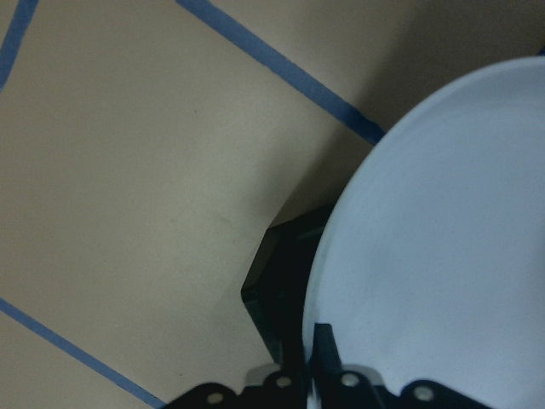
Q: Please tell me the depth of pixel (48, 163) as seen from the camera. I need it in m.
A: about 0.230 m
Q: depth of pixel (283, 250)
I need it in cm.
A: about 18.5 cm
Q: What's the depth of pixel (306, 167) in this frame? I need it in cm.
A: about 21.4 cm
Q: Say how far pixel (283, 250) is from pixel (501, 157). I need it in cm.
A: about 10.5 cm
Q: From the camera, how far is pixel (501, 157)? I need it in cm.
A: about 17.2 cm
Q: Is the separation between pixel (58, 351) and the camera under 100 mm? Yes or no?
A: no
